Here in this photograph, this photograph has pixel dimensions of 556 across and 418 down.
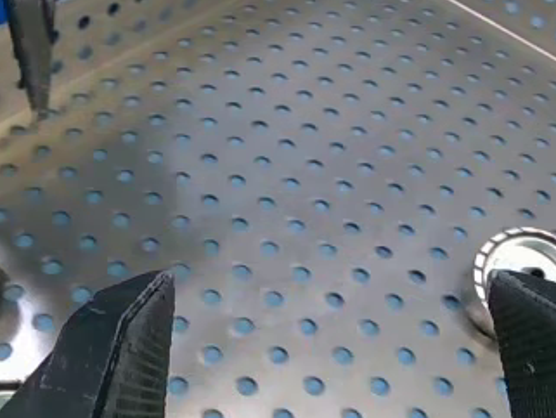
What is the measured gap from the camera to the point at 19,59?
7.21 inches

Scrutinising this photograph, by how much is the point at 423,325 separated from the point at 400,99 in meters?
0.115

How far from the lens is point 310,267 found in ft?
0.790

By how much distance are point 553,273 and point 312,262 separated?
0.260 feet

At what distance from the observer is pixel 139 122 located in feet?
0.893

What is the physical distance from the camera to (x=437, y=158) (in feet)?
0.948

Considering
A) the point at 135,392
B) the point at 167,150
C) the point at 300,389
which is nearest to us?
the point at 135,392

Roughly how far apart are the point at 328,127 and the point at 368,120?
0.063 feet

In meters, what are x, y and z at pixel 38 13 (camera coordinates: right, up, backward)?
(-0.064, 0.052, -0.179)

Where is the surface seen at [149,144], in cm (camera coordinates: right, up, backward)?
(-5.0, 2.5, -26.5)

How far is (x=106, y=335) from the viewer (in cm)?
7.5

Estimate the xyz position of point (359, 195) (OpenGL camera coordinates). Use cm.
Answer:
(3.1, 0.5, -26.6)

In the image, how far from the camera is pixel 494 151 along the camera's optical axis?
29.5cm

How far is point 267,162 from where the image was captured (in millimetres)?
271

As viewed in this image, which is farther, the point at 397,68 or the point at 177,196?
the point at 397,68

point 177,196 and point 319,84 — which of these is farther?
point 319,84

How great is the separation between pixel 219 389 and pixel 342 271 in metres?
0.063

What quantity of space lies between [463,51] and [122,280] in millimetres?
212

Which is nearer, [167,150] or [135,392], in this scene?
[135,392]

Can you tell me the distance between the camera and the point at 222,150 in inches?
10.63

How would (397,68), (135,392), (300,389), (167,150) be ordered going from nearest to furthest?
(135,392), (300,389), (167,150), (397,68)

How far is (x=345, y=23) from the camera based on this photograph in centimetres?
33.9

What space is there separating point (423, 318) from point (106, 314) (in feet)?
0.567
